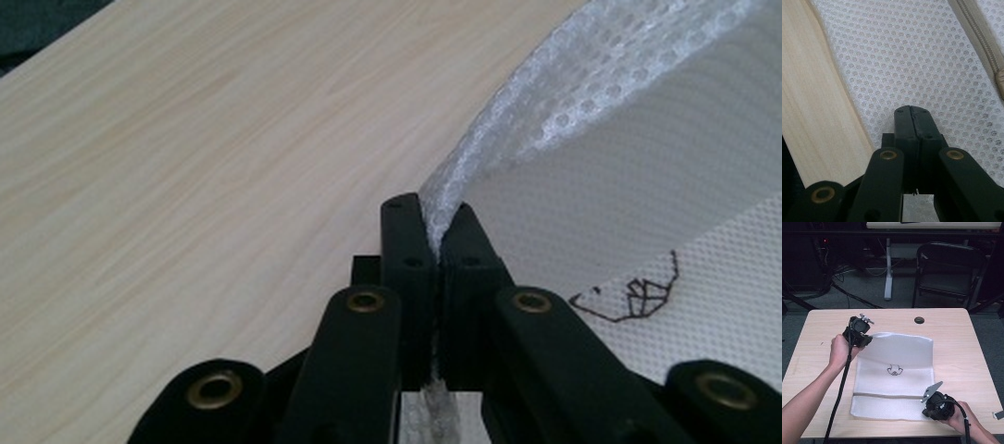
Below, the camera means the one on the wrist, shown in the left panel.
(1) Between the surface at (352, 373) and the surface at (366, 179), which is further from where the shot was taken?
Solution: the surface at (366, 179)
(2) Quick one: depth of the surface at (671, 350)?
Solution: approx. 8.5 inches
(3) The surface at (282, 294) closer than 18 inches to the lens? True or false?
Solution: true
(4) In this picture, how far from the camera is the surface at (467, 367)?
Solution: approx. 3.4 inches
